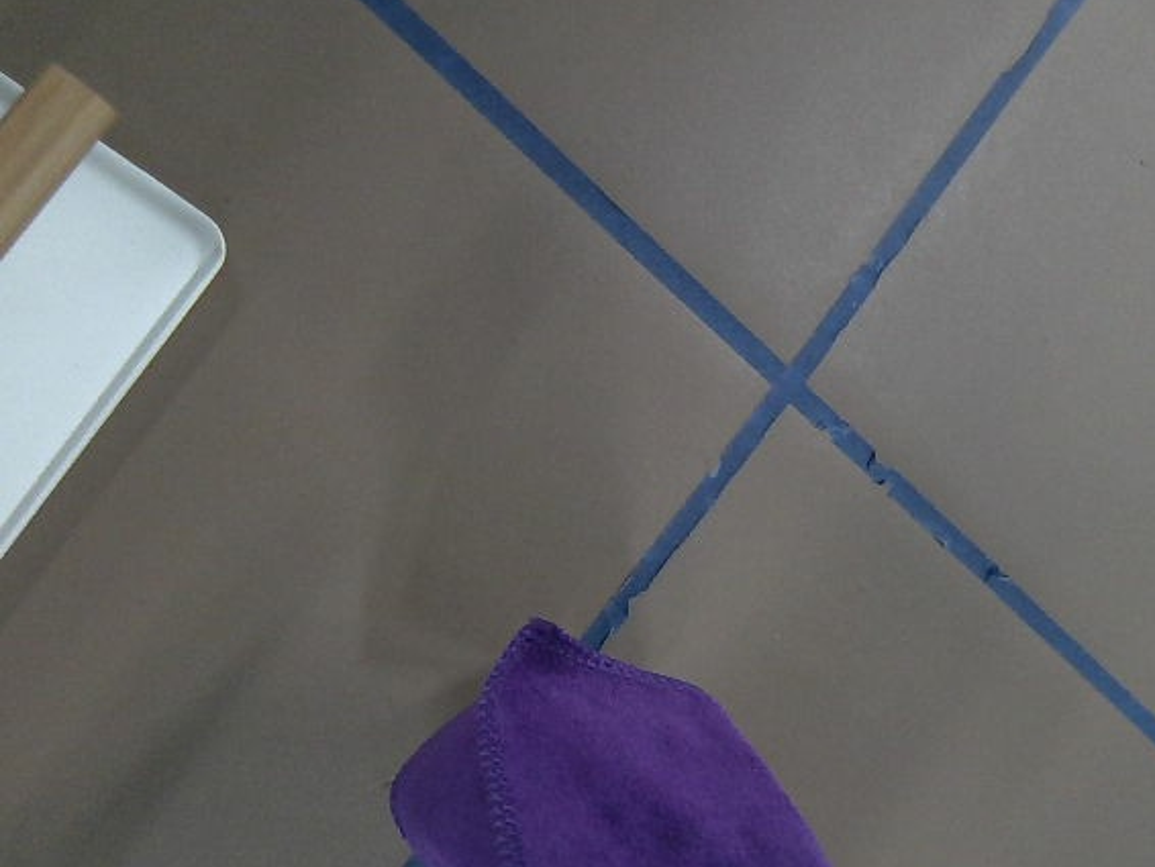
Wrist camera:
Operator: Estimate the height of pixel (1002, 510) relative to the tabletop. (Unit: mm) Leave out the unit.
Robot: 0
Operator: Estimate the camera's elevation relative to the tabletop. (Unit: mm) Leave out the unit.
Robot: 334
